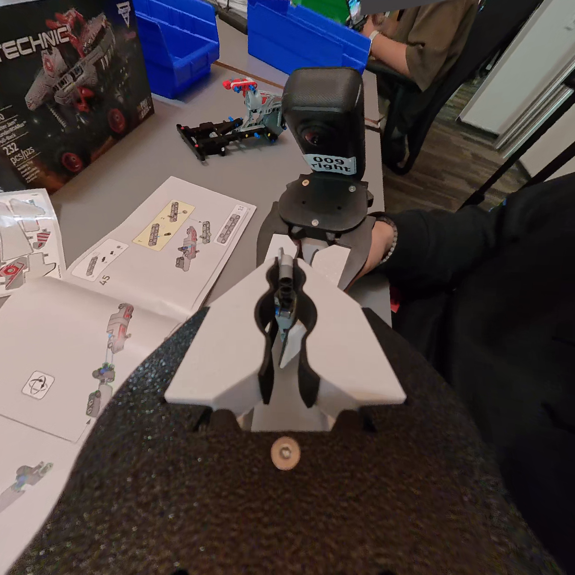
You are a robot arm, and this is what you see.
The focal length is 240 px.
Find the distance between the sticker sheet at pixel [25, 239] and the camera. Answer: 241 millimetres
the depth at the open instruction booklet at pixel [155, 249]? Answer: 268 millimetres
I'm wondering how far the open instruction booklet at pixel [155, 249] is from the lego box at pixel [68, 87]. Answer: 194 millimetres
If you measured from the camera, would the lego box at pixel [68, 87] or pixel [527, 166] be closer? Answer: The lego box at pixel [68, 87]
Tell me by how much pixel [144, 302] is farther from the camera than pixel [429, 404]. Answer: 169 millimetres
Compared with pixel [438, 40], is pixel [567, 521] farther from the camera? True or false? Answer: False
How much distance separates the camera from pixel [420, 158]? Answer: 2428 millimetres
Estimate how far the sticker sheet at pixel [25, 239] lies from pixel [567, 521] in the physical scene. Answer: 506 millimetres
